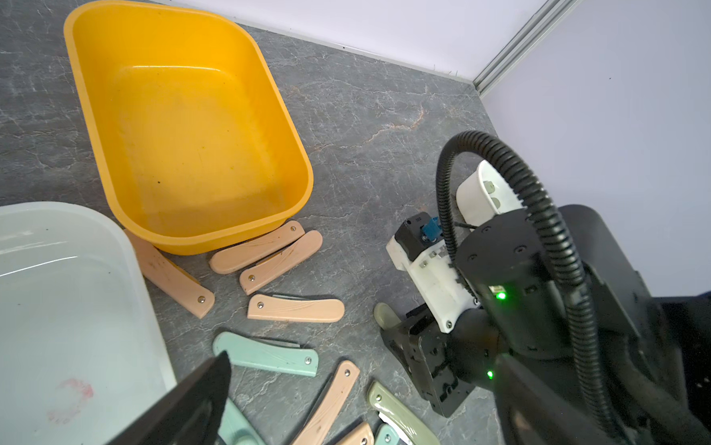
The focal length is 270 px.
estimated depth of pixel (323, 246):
13 in
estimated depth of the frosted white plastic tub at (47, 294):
8 in
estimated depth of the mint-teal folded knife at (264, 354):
10 in
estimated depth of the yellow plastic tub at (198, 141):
12 in
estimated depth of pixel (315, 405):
10 in
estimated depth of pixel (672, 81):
18 in
